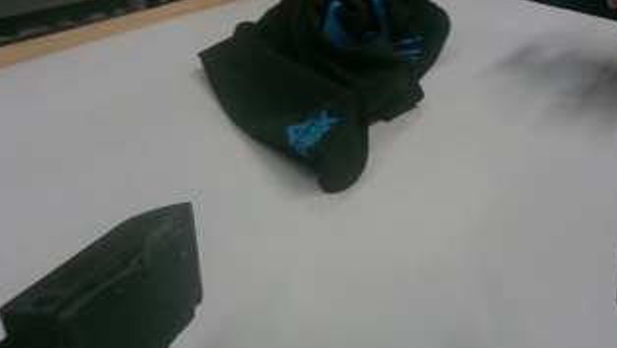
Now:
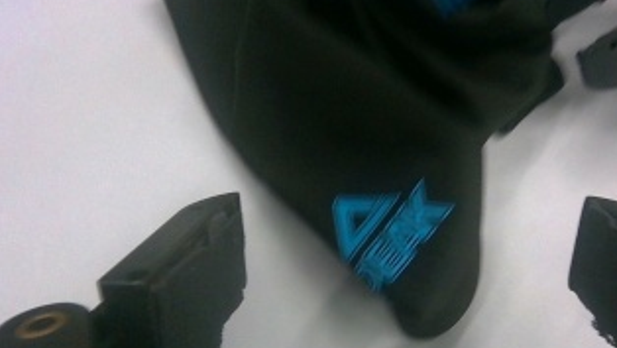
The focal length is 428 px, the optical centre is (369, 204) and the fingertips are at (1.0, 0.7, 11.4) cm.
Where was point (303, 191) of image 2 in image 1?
[273, 129]
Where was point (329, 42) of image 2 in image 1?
[284, 61]
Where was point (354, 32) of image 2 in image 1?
[297, 59]
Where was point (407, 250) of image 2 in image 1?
[319, 135]
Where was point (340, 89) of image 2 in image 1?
[290, 81]
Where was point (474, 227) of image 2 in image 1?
[354, 133]
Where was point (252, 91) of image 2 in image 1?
[249, 93]
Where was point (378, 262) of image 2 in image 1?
[305, 141]
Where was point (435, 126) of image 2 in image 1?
[331, 88]
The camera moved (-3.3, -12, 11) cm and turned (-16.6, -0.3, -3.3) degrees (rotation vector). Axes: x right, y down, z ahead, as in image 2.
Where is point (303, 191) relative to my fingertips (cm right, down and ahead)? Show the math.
Same point in image 1: (273, 129)
Lens distortion: small
Without the rotation = (273, 129) rotated by (16.6, 0.3, 3.3) degrees = (274, -16)
Shift in y = -16 − 191 = -207 px
Pixels from centre = -16 − 204 = -220 px
Depth = (focal length × move down − pixels from centre × move ahead) / shift = (428 × (-12) − (-220) × 11) / (-207) = (-5136 − (-2420)) / (-207) = -2716 / (-207) = 13.1 cm
Right of the camera = (x − centre x) × depth / focal length = (303 − 369) × 13.1 / 428 = -2.0 cm
Down from the camera = (y − centre y) × depth / focal length = (191 − 204) × 13.1 / 428 = -0.4 cm
Offset = (right, down, depth) − fingertips = (-2.0, -0.4, 13.1) − (1.0, 0.7, 11.4) = (-3.0, -1.1, 1.7) cm
If I closed now, would that point be between the fingertips? no
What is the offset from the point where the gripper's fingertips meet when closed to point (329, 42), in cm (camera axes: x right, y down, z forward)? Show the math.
Same point in image 1: (284, 61)
Lens distortion: small
Without the rotation = (284, 61) rotated by (16.6, 0.3, 3.3) degrees = (287, -102)
Shift in y = -102 − 42 = -144 px
Pixels from centre = -102 − 204 = -306 px
Depth = (focal length × move down − pixels from centre × move ahead) / shift = (428 × (-12) − (-306) × 11) / (-144) = (-5136 − (-3366)) / (-144) = -1770 / (-144) = 12.3 cm
Right of the camera = (x − centre x) × depth / focal length = (329 − 369) × 12.3 / 428 = -1.1 cm
Down from the camera = (y − centre y) × depth / focal length = (42 − 204) × 12.3 / 428 = -4.7 cm
Offset = (right, down, depth) − fingertips = (-1.1, -4.7, 12.3) − (1.0, 0.7, 11.4) = (-2.1, -5.4, 0.9) cm
If I closed now, would that point be between the fingertips? no
